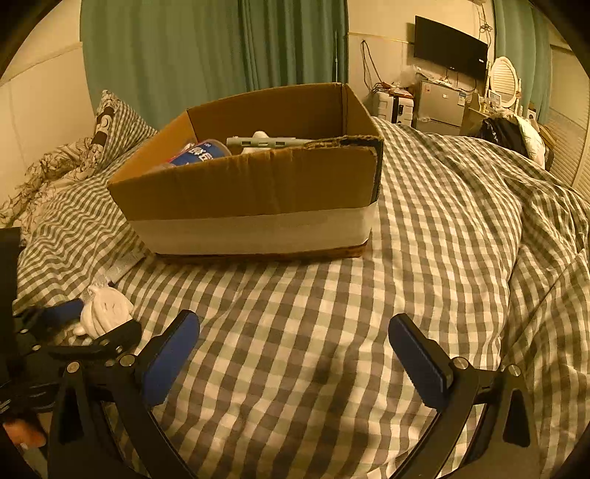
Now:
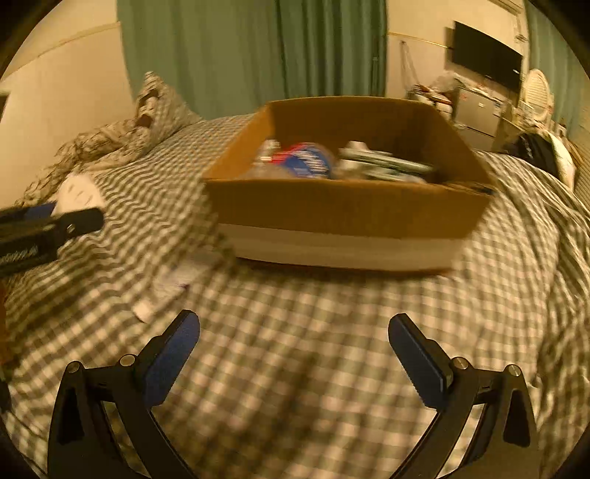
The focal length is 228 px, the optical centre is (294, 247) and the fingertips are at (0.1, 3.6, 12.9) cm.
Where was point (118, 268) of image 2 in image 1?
[66, 271]
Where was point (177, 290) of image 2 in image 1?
[106, 286]
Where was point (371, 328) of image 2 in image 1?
[258, 314]
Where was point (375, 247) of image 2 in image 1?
[261, 228]
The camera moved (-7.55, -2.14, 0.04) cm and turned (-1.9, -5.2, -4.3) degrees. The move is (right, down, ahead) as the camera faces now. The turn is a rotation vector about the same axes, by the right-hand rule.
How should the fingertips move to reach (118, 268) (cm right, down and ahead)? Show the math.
Match in image 1: (66, 271)
Lens distortion: too large to triangulate
Depth ≈ 21.4 cm
Right of the camera ≈ -21.3 cm
Down from the camera ≈ 2.5 cm
Offset = (right, down, depth) − fingertips = (-21.3, 2.5, 21.4) − (0.1, 3.6, 12.9) = (-21.4, -1.1, 8.5) cm
Would the fingertips close on that exact spot? no
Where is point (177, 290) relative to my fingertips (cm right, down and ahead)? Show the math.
Match in image 1: (106, 286)
Lens distortion: too large to triangulate
Depth ≈ 20.5 cm
Right of the camera ≈ -11.8 cm
Down from the camera ≈ 4.3 cm
Offset = (right, down, depth) − fingertips = (-11.8, 4.3, 20.5) − (0.1, 3.6, 12.9) = (-11.9, 0.7, 7.6) cm
Would the fingertips close on that exact spot? no
